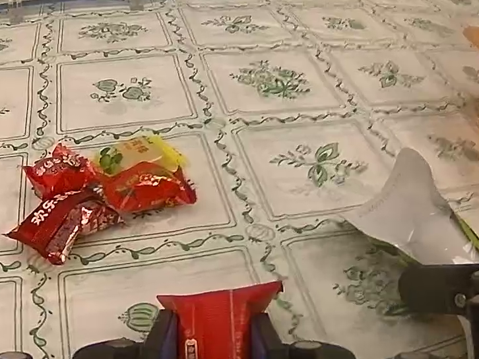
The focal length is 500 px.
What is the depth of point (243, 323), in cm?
14.5
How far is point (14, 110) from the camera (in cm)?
28.7
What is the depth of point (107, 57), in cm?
33.3
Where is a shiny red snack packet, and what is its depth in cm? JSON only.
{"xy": [146, 186], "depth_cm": 22.2}
